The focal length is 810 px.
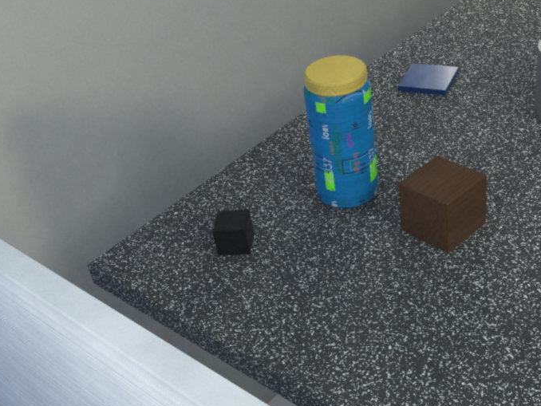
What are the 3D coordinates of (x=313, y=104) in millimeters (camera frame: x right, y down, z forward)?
(43, -98, 808)

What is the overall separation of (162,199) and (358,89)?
0.589 m

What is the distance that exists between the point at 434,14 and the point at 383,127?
84.7cm

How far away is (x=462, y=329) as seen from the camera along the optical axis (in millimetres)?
713

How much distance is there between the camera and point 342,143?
0.822 meters

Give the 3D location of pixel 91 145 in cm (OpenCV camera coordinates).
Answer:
(-25.8, -8.3, 117.8)

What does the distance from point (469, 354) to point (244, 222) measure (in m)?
0.264

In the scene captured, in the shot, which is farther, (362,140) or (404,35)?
(404,35)

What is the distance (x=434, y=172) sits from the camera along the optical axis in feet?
2.639

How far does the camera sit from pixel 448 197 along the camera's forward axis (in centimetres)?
76.9

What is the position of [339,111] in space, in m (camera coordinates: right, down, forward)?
(0.068, -0.090, 0.800)

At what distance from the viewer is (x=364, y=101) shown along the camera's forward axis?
807 millimetres

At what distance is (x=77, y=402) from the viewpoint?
607 millimetres

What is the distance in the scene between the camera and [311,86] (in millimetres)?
801

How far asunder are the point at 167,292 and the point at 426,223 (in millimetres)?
264

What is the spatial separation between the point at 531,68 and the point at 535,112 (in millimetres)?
119

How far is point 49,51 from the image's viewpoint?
1079mm

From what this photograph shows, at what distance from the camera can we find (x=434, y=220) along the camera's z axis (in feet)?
2.580

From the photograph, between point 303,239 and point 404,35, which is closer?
point 303,239

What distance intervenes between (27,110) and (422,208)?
1.856 ft
